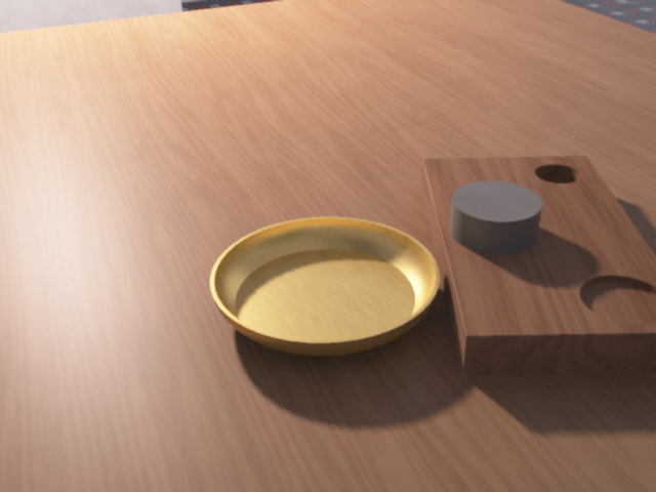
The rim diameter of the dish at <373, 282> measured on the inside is 11.2 centimetres.
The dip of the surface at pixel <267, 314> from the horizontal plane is 0 deg.
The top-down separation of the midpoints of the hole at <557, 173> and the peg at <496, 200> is 8.8 centimetres.
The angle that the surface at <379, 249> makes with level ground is 44 deg.
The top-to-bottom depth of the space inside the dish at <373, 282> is 1.5 centimetres.
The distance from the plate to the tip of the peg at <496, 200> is 1.9 centimetres.
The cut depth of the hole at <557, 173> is 1.0 centimetres.
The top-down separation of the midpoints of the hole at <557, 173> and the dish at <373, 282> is 17.7 centimetres.
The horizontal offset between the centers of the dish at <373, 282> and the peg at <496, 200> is 9.7 centimetres.
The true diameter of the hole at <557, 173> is 2.8 centimetres.
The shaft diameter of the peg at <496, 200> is 4.7 centimetres.
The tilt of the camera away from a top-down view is 59 deg.
